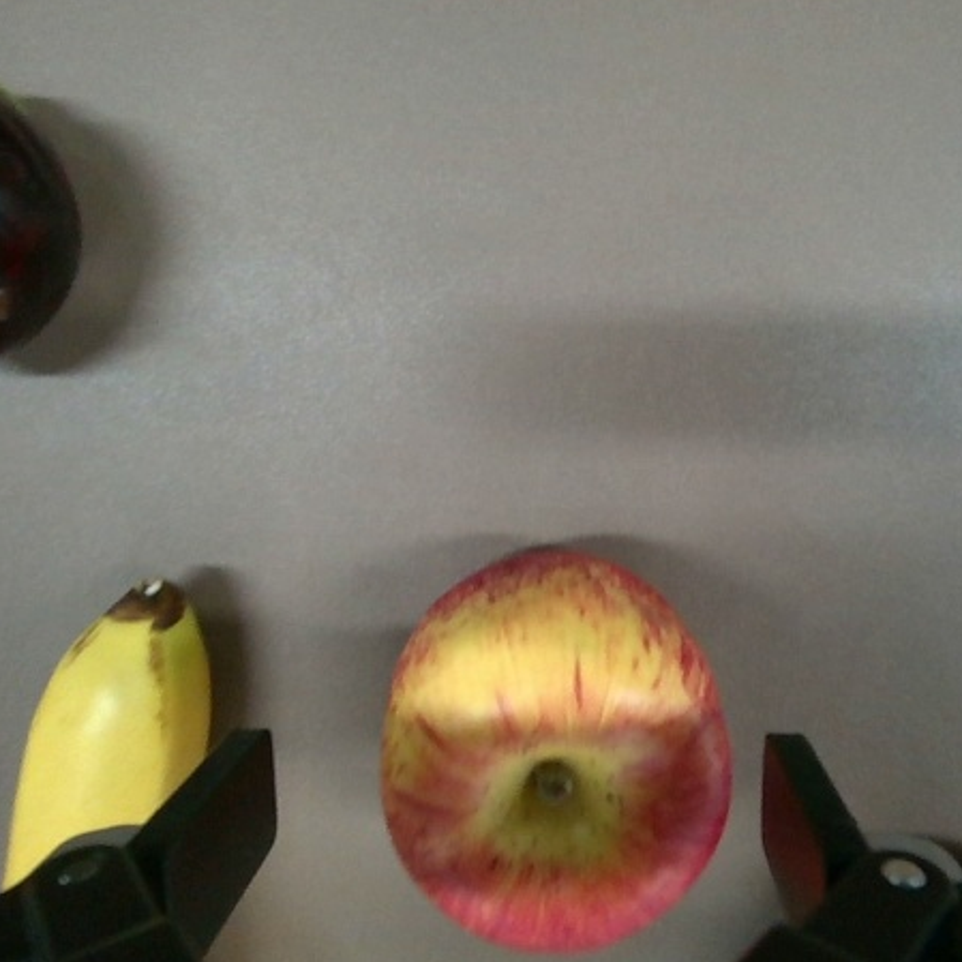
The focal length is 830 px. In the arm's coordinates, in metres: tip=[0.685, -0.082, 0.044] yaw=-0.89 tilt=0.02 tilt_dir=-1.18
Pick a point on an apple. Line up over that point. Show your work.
Apple: at (555, 778)
Going straight down, the gripper lands at: (518, 779)
Gap right in the image: about 0.008 m
Gap up in the image: about 0.005 m
Image right, in the arm's axes = (cos(yaw), sin(yaw)) = (cos(-0.89), sin(-0.89)) = (0.629, -0.777)
Image up, in the arm's axes = (-sin(yaw), cos(yaw)) = (0.777, 0.629)
Move = gap right * image right + gap up * image up = 0.008 * (0.629, -0.777) + 0.005 * (0.777, 0.629) = (0.009, -0.003) m
Goal = tip + move = (0.685, -0.082) + (0.009, -0.003) = (0.694, -0.085) m
Length of the move = sqrt(0.009^2 + (-0.003)^2) = 0.009 m
Lined up already (within 0.02 m)? 0.009 < 0.02, so yes
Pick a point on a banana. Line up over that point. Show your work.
Banana: at (103, 738)
Going straight down, the gripper lands at: (518, 779)
Gap right in the image: about -0.089 m
Gap up in the image: about 0.005 m
Image right, in the arm's axes = (cos(yaw), sin(yaw)) = (cos(-0.89), sin(-0.89)) = (0.629, -0.777)
Image up, in the arm's axes = (-sin(yaw), cos(yaw)) = (0.777, 0.629)
Move = gap right * image right + gap up * image up = -0.089 * (0.629, -0.777) + 0.005 * (0.777, 0.629) = (-0.052, 0.072) m
Goal = tip + move = (0.685, -0.082) + (-0.052, 0.072) = (0.633, -0.010) m
Length of the move = sqrt((-0.052)^2 + 0.072^2) = 0.089 m
Lined up already (within 0.02 m)? 0.089 >= 0.02, so no
